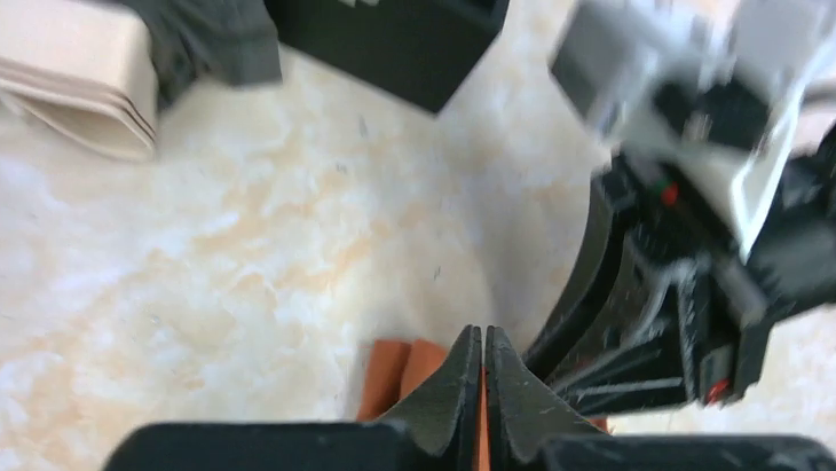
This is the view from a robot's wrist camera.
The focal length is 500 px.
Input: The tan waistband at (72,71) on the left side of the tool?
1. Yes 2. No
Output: 1. Yes
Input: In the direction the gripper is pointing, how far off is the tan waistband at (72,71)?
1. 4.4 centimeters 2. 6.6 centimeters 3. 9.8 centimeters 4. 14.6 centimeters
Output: 2. 6.6 centimeters
